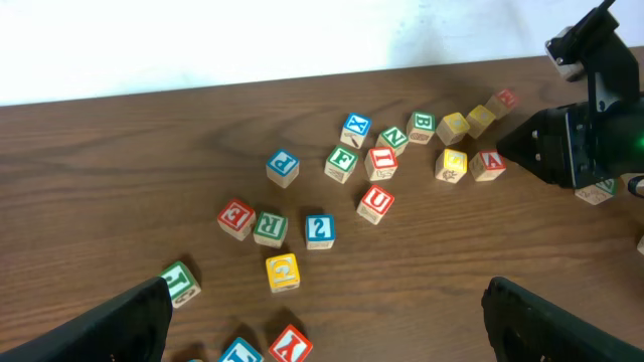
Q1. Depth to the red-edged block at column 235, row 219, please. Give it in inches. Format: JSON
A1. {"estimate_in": 13.8}

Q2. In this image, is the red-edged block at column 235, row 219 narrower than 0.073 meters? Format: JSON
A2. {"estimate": true}

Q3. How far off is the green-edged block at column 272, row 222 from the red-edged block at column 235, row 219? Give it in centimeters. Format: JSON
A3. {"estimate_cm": 3.9}

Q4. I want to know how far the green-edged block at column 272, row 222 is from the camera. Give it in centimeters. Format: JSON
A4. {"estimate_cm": 35.3}

